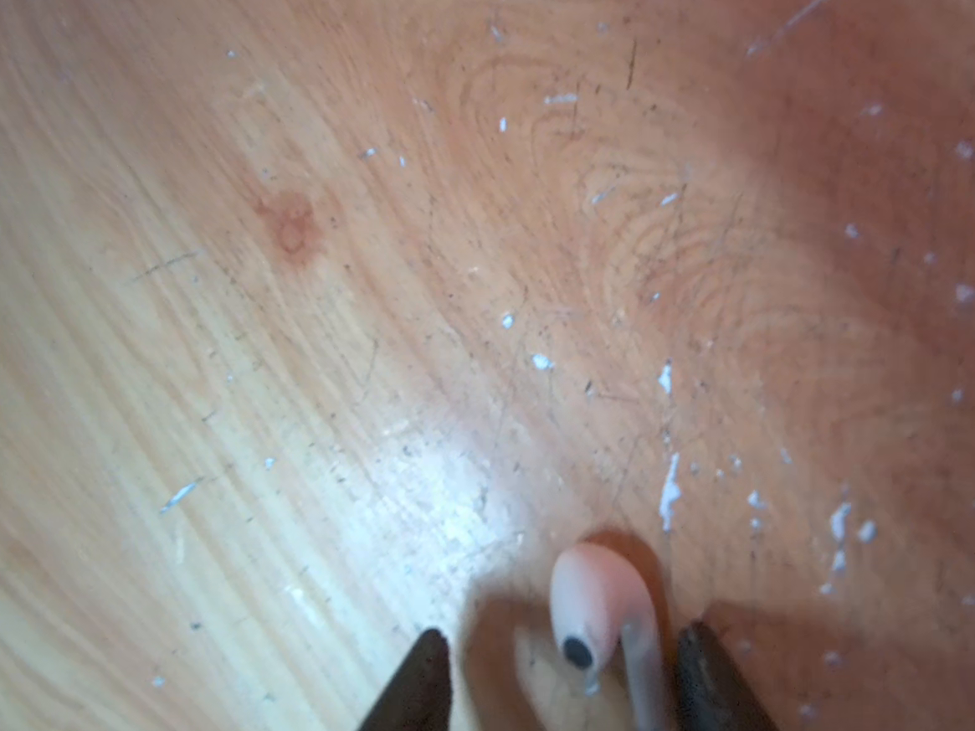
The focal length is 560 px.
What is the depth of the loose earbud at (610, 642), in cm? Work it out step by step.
Physical span ≈ 1.8 cm
Edge pixels: (558, 650), (661, 635)
Span in pixels = √((661 - 558)² + (650 - 635)²) = 104 px
Distance = focal length · physical span / span in pixels = 560 · 1.8 / 104 = 9.7 cm
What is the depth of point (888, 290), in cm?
9.8
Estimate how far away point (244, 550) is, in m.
0.11
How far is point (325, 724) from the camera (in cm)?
10.7
